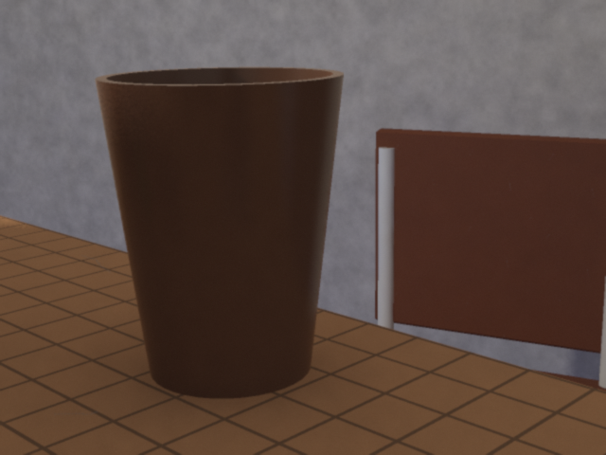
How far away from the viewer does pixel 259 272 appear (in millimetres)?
246

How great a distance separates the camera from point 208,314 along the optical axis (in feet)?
0.813

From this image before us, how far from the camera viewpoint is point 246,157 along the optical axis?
23.4cm

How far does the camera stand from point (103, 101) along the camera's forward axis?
0.246 metres

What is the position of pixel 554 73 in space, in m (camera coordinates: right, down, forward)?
(0.569, -0.348, 2.098)

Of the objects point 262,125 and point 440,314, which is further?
point 440,314

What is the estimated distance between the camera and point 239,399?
25.6 cm

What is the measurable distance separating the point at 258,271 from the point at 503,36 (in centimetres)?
199.6

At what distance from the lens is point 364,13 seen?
2273 mm

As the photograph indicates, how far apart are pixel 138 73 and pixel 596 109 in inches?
76.45

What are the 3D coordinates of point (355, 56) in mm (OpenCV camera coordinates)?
(131, -426, 2307)

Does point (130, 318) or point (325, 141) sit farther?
point (130, 318)

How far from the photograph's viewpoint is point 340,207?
2417 mm

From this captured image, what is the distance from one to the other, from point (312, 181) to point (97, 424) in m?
0.085

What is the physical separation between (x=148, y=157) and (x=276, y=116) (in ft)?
0.114

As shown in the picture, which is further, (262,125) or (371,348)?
(371,348)

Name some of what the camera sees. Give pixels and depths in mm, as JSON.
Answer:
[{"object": "cup", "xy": [224, 218], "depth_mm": 238}]

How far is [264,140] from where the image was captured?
0.234 m
